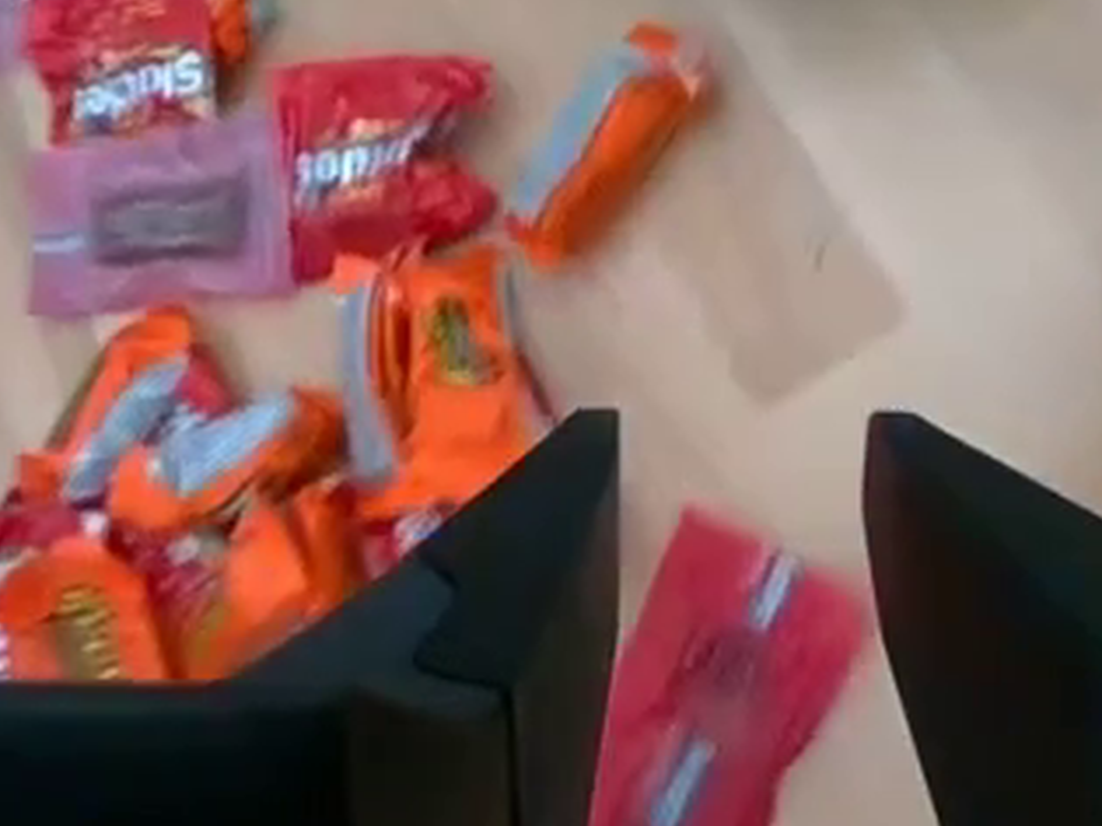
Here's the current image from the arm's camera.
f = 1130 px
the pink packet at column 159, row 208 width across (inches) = 2.3
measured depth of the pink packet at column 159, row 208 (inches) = 15.1
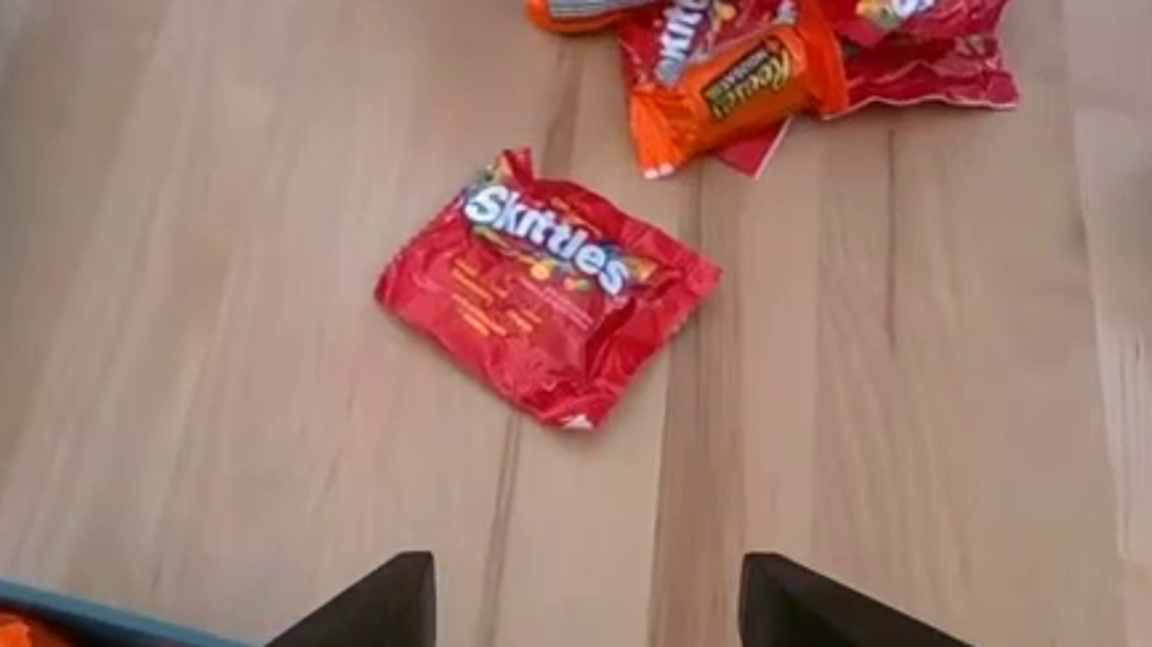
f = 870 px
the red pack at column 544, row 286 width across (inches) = 3.2
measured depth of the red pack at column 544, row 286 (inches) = 10.4
